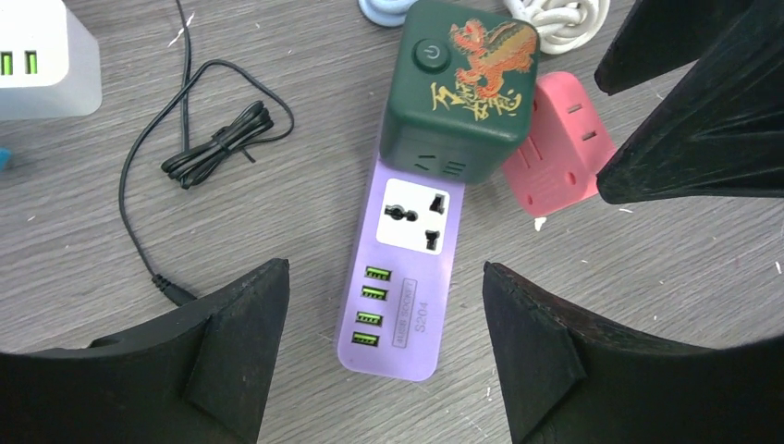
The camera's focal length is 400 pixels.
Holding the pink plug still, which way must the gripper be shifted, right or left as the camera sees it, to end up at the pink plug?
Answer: right
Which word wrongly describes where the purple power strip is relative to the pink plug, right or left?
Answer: right
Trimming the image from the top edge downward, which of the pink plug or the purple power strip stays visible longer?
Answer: the purple power strip
